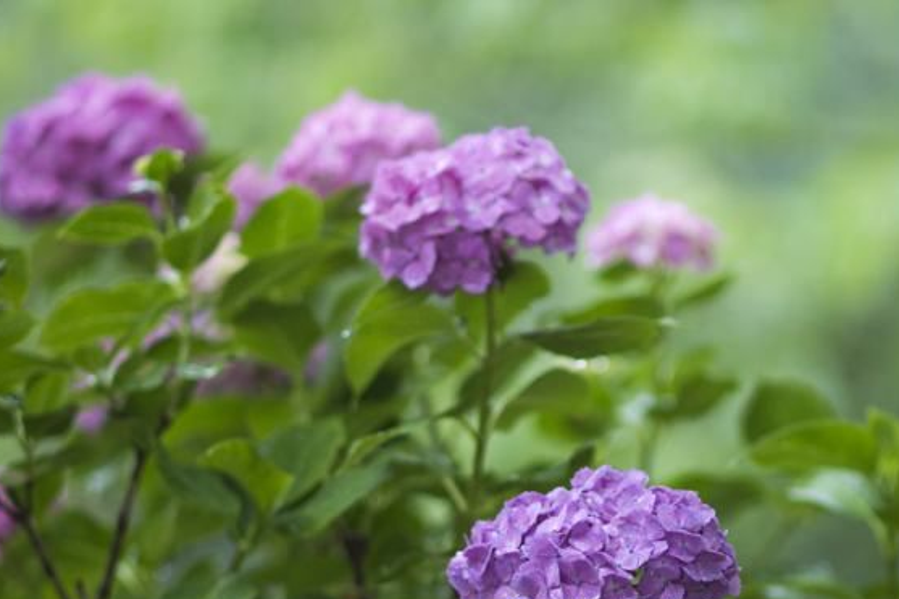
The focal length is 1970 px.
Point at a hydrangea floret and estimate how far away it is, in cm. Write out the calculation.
Location: (597, 556)
Edge pixels: (449, 565), (730, 546)
Size in the image = sqrt((730 - 449)**2 + (565 - 546)**2) = 282 px
True size ~ 14.5 cm
Depth = focal length * true size / size in the image = 1970 * 14.5 / 282 = 101.3 cm
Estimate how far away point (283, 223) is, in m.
1.345
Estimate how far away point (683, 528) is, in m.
1.011
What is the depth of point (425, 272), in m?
1.188
